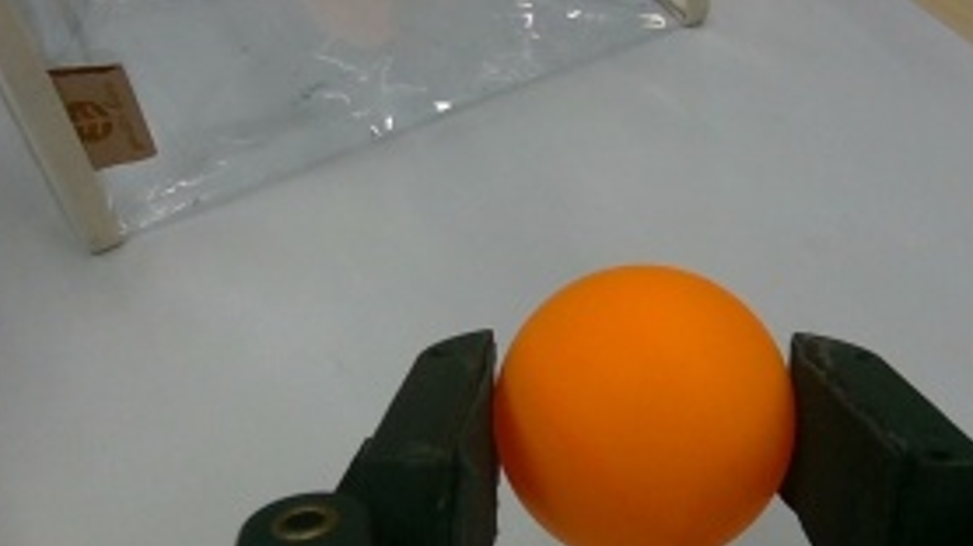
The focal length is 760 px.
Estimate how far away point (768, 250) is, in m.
0.26
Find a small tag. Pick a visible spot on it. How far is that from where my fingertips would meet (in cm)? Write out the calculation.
Where the fingertips would meet: pixel (640, 393), depth ≈ 11.2 cm
Small tag: pixel (106, 117), depth ≈ 21.2 cm
Ahead = object depth − fingertip depth = 21.2 − 11.2 = 10.0 cm
Right of the fingertips ≈ -14.2 cm
Down from the fingertips ≈ -7.2 cm
Distance = √(ahead² + right² + down²) = √(10.0² + (-14.2)² + (-7.2)²) = 18.8 cm
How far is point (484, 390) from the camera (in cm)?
8.8
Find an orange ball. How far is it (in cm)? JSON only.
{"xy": [645, 414], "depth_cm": 8.0}
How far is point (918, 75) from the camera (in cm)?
31.8
